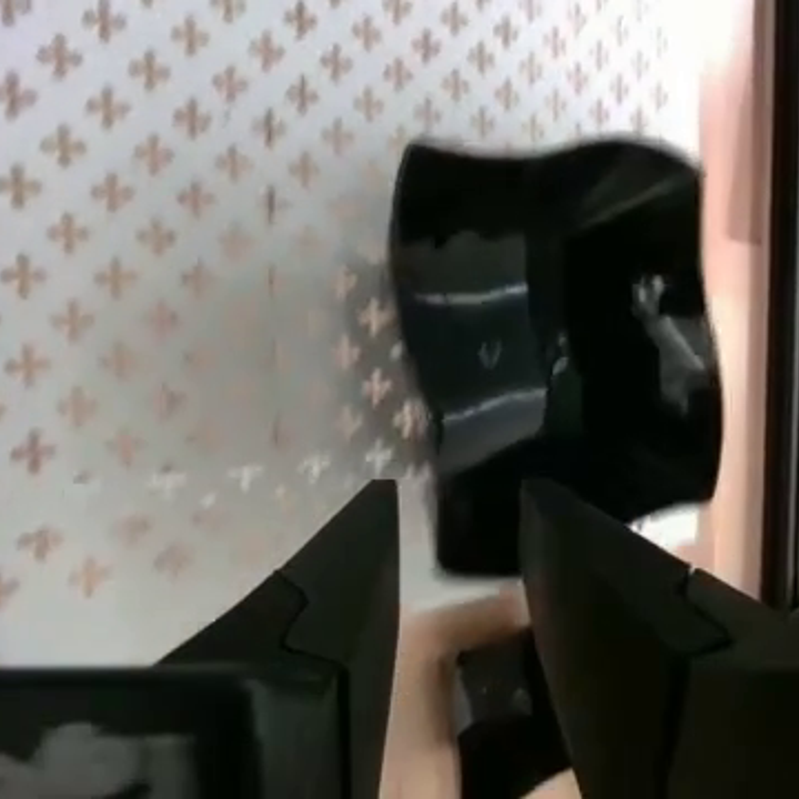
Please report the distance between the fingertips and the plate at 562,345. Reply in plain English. It measures 2.7 in.
